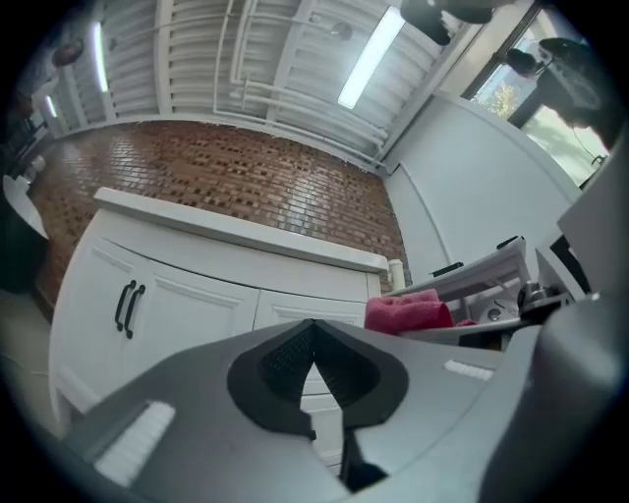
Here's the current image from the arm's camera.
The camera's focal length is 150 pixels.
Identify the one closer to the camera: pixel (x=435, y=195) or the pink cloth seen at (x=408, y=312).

Going with the pink cloth seen at (x=408, y=312).

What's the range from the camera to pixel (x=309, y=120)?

Depth: 165.2 cm.

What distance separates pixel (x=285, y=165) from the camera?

Close to 129.2 cm.

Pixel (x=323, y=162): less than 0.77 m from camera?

nope

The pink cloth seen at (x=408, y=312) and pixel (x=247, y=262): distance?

Just about 33.0 cm.

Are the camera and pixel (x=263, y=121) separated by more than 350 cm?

nope

